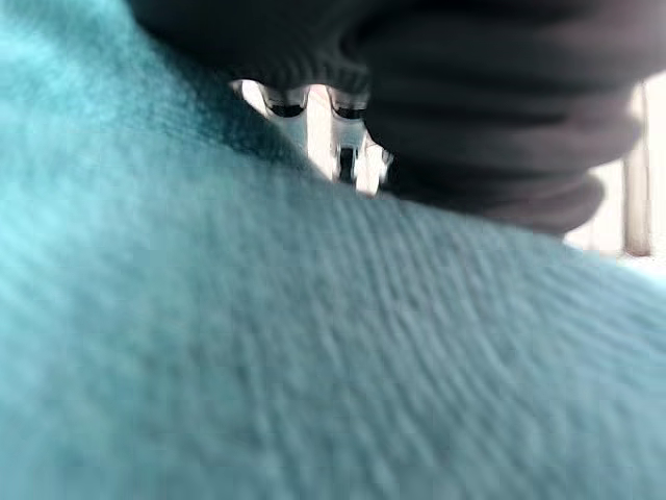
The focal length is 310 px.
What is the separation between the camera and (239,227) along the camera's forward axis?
0.047 metres

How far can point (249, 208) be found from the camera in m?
0.050

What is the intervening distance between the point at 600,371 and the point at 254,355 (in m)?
0.044

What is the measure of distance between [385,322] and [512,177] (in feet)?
0.136

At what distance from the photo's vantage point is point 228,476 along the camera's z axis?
0.033m

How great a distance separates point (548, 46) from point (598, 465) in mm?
56

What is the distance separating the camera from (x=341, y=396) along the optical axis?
0.038 metres

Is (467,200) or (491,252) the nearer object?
(491,252)

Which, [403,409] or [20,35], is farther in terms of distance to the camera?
[20,35]

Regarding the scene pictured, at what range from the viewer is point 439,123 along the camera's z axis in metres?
0.062

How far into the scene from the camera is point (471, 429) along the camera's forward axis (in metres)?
0.036

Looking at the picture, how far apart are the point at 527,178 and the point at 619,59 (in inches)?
0.84

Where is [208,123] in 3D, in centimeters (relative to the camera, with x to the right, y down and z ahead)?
(-3.1, -3.2, 7.3)

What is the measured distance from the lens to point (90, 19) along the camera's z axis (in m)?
0.073

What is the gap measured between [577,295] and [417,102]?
0.045m

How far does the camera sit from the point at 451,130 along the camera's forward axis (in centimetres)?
6.1

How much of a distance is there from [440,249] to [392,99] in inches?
1.43

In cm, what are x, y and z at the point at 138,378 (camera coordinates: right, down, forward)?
(-2.3, 1.4, 3.6)

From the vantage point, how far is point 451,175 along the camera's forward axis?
67 mm

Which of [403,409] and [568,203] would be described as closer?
[403,409]

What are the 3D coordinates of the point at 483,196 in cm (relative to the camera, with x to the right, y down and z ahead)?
(3.1, -1.4, 6.8)
